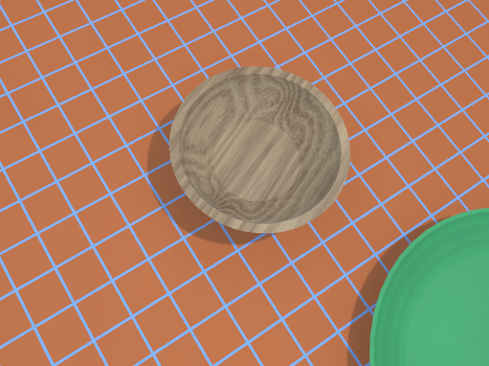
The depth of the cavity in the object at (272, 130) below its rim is 20 mm.
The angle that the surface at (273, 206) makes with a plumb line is 47°.
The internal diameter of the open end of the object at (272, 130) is 82 mm.
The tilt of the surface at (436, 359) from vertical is 90°.
